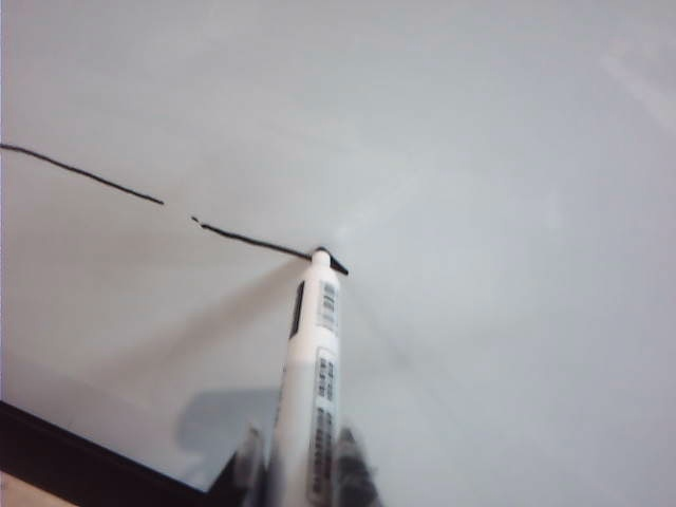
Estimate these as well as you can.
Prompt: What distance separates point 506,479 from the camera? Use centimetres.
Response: 21.0

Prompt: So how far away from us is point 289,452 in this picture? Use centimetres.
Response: 9.2

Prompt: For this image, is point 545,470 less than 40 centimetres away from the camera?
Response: Yes

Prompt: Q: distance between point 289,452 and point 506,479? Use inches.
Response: 6.1

